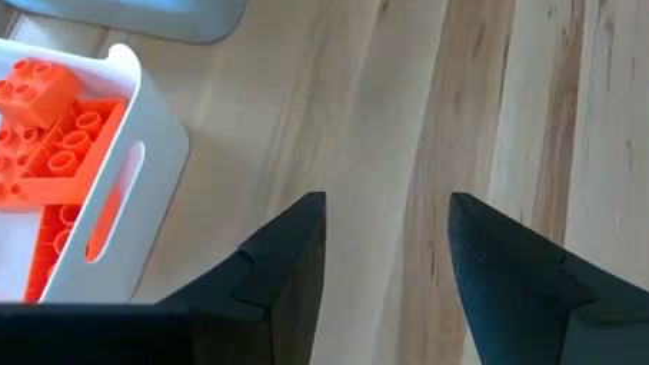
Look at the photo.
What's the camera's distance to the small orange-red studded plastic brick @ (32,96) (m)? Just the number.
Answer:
0.243
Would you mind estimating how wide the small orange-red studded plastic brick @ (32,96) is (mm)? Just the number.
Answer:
42
